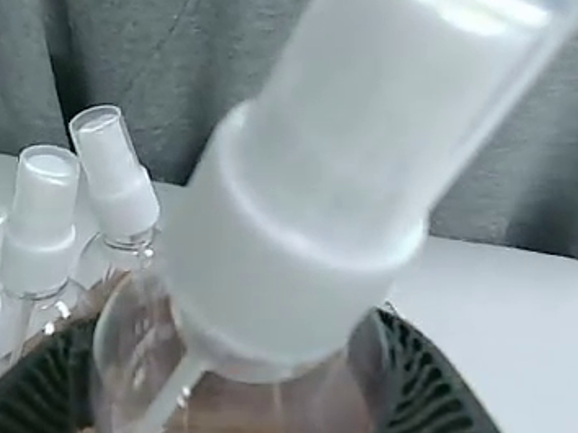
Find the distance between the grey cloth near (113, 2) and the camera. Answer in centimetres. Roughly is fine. 44 cm
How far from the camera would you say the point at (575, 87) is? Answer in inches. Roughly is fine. 16 in
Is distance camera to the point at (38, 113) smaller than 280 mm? no
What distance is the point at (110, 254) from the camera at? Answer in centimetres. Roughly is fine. 26 cm
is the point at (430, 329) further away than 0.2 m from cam yes
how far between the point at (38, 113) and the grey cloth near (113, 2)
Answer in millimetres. 105 mm
